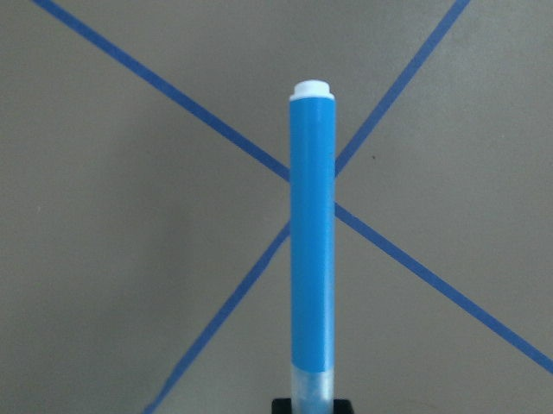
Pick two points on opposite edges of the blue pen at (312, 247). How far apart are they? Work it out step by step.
Actual size ≈ 1.4 cm
Edge pixels: (291, 247), (333, 247)
Size in the image = 333 - 291 = 42 px
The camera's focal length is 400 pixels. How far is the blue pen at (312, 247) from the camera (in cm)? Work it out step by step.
Distance = focal length × actual size / size in the image = 400 × 1.4 / 42 = 13.3 cm
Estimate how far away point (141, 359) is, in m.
0.360
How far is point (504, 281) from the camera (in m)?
0.365
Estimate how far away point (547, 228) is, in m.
0.363
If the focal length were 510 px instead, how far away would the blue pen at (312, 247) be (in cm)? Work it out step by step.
Distance = focal length × actual size / size in the image = 510 × 1.4 / 42 = 17.0 cm
